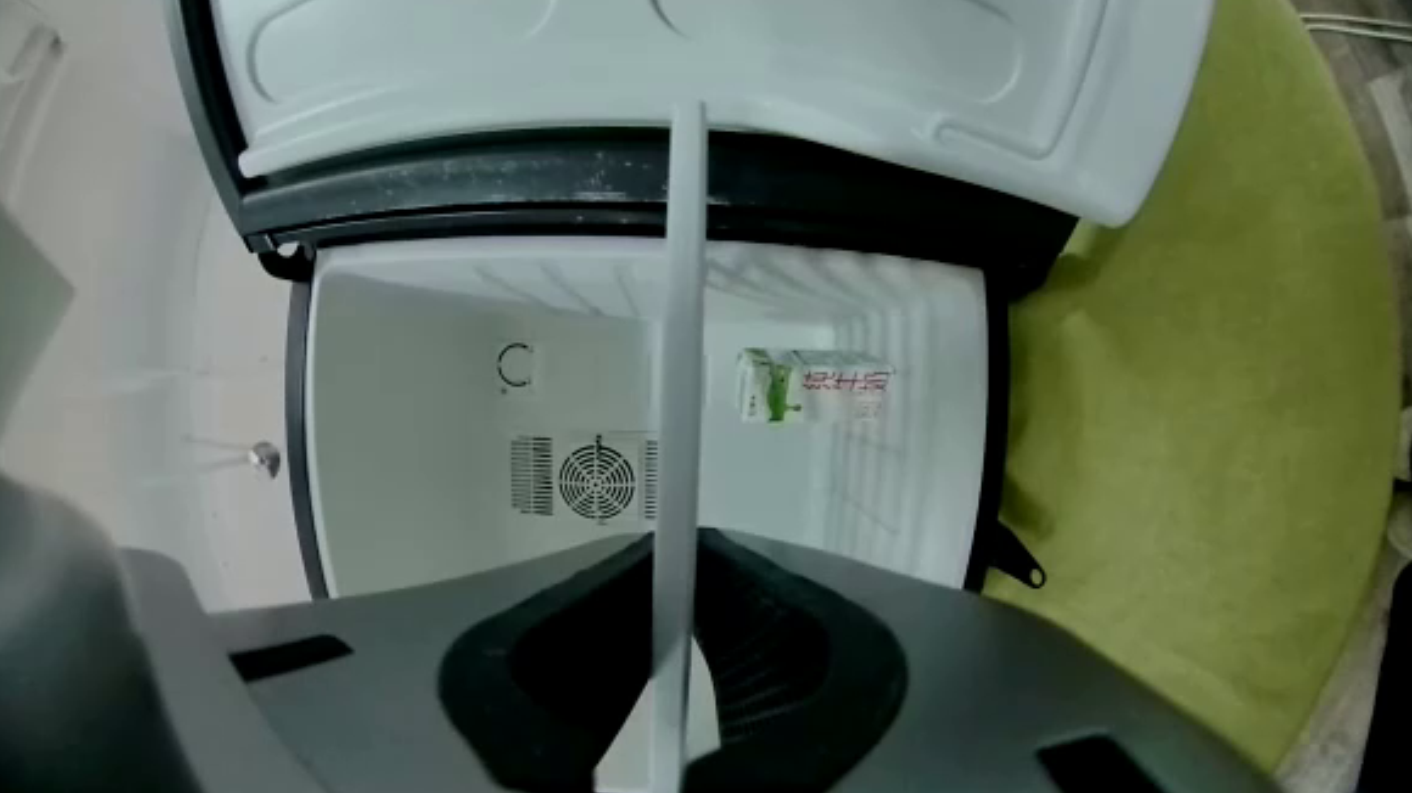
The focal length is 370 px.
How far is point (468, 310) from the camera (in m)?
0.32
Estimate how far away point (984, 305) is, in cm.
18.8
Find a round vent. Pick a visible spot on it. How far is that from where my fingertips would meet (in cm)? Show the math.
Where the fingertips would meet: at (659, 519), depth ≈ 10.7 cm
Round vent: at (592, 480), depth ≈ 36.3 cm
Forward = object depth − fingertip depth = 36.3 − 10.7 = 25.6 cm
Right of the fingertips ≈ -8.6 cm
Down from the fingertips ≈ 8.6 cm
Total distance = √(forward² + right² + down²) = √(25.6² + (-8.6)² + 8.6²) = 28.3 cm
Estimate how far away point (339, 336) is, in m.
0.19
